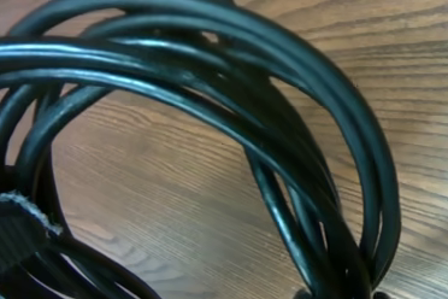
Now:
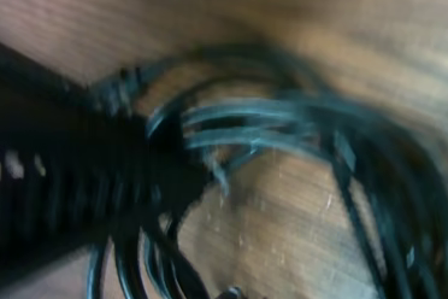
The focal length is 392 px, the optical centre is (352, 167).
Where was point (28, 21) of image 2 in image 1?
[169, 149]
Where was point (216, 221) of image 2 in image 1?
[270, 247]
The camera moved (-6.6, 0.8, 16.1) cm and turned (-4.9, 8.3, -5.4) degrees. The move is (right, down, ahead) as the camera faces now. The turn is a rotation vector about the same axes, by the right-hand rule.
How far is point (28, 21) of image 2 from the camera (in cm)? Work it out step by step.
Match in image 1: (169, 149)
Lens distortion: too large to triangulate
Depth by eye ≈ 21.8 cm
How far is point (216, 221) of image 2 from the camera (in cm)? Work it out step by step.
Match in image 1: (270, 247)
Lens distortion: small
Corrected for the turn = (270, 247) rotated by (4.9, -8.3, 5.4) degrees = (204, 204)
Disparity in y = 204 - 221 = -17 px
Pixels from centre = 204 - 167 = 37 px
Depth = (focal length · move down - pixels from centre · move ahead) / disparity = (392 · 0.8 - 37 · 16.1) / (-17) = (313.6 - 595.7) / (-17) = -282.1 / (-17) = 16.6 cm
